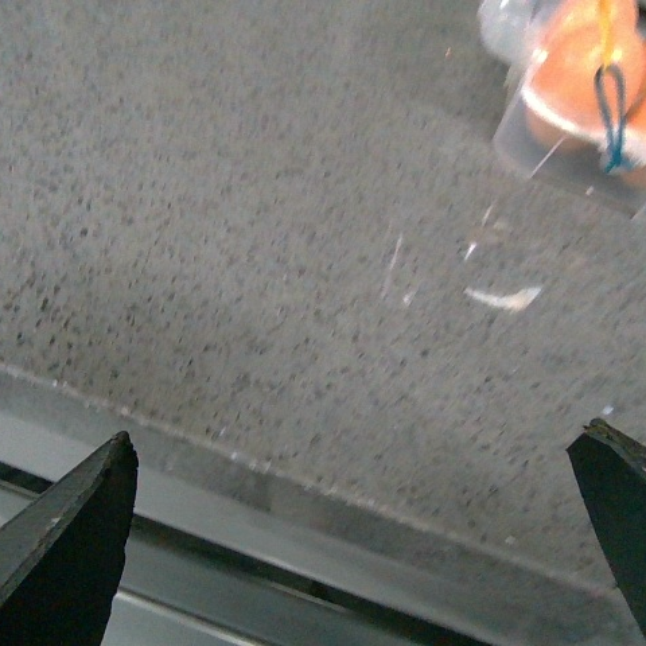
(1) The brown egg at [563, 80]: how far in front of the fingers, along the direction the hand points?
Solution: around 174 millimeters
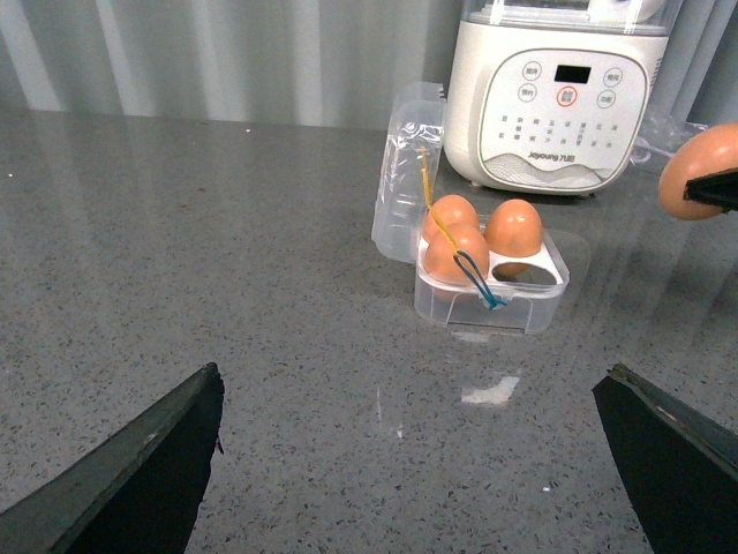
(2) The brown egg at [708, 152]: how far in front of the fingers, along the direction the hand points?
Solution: around 197 millimeters
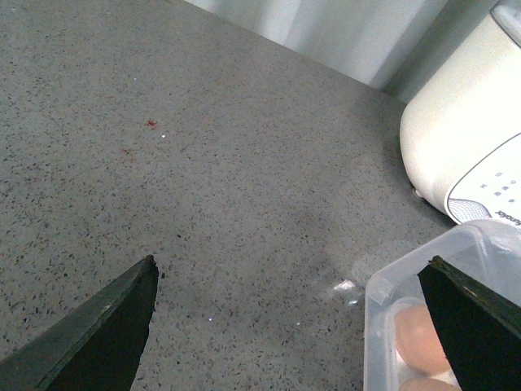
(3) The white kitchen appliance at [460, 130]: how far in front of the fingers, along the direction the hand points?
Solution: around 219 millimeters
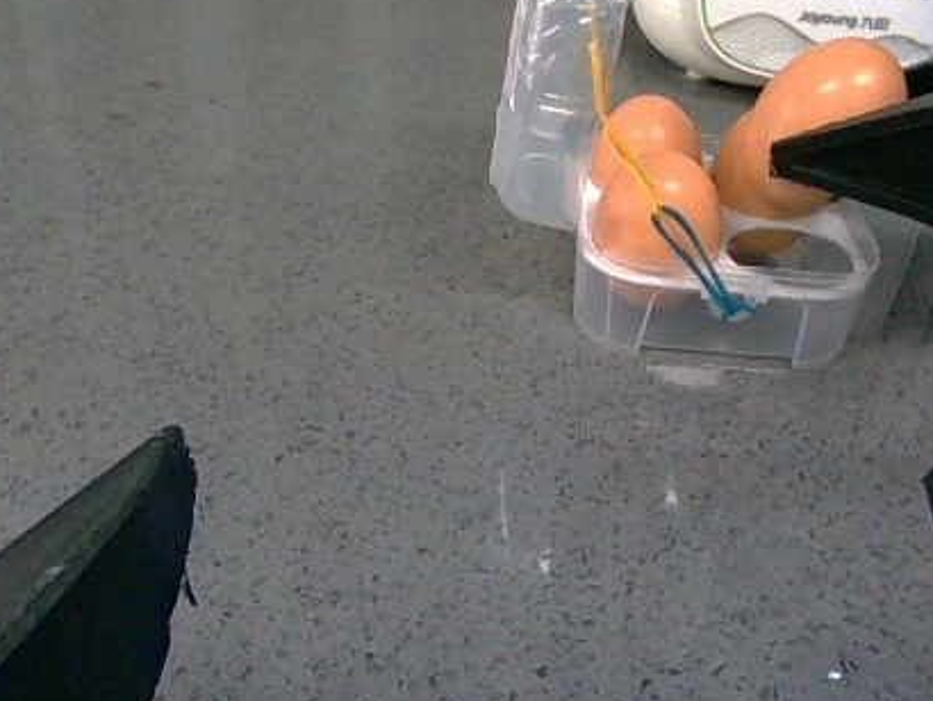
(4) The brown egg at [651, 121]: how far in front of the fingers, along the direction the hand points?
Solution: around 233 millimeters
